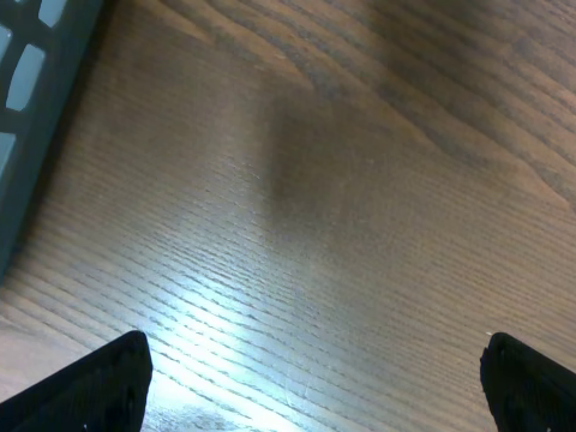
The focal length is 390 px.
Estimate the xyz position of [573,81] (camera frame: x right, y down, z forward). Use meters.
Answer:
(0.160, -0.076, 0.207)

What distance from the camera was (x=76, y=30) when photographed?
0.609ft

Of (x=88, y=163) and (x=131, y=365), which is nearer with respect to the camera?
(x=131, y=365)

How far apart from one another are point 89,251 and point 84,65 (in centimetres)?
9.8

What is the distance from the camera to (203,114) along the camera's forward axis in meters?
0.21

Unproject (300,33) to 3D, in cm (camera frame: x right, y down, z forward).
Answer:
(0.7, -9.8, 20.8)

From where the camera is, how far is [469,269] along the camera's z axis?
0.21 metres

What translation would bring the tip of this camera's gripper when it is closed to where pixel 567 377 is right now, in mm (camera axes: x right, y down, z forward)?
(45, -5, -29)

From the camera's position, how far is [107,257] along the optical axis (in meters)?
0.21

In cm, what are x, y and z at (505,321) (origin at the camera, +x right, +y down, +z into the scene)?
(12.4, 6.0, 21.3)

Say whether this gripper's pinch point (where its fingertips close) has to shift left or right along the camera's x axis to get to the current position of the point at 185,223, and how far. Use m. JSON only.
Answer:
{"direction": "left", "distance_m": 0.060}

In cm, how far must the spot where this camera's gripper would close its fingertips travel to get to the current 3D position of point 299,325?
12.3

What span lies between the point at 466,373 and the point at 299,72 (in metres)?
0.19

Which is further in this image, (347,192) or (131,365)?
(347,192)

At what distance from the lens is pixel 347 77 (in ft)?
0.69

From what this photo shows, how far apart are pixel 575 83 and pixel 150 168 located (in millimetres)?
240

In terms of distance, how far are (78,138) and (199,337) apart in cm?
12.4

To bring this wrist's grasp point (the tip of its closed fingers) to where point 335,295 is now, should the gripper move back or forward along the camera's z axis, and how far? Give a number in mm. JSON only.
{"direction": "forward", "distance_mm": 119}

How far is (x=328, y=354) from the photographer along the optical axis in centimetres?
21.6

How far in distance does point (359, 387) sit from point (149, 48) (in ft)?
0.71

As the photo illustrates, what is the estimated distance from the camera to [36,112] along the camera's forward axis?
175 millimetres

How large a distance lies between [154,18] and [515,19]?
0.643 ft

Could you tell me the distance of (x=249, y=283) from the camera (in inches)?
8.43

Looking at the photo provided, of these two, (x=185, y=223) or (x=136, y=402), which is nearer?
(x=136, y=402)

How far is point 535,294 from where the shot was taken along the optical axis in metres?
0.21
